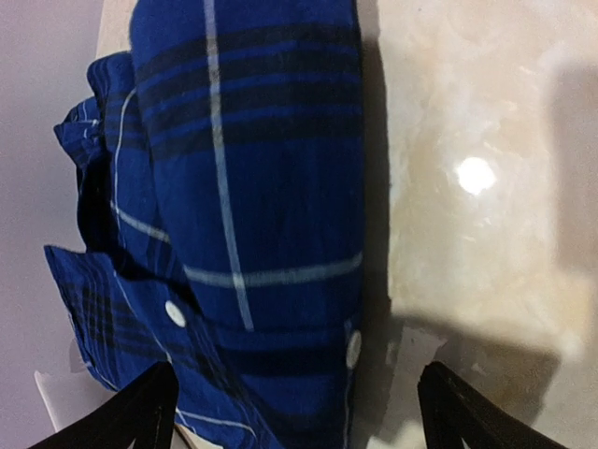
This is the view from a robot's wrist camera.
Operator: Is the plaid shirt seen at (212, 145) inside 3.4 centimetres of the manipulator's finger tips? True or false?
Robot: False.
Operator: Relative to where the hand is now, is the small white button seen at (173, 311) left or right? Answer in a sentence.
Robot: The small white button seen at (173, 311) lies to the gripper's left.
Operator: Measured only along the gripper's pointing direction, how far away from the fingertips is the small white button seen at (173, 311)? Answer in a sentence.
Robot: To be level with the small white button seen at (173, 311), the gripper must still advance 3.7 centimetres.
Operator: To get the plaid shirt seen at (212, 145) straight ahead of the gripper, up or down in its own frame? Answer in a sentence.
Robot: In the tool frame, pointing straight at the plaid shirt seen at (212, 145) requires the gripper to move up.
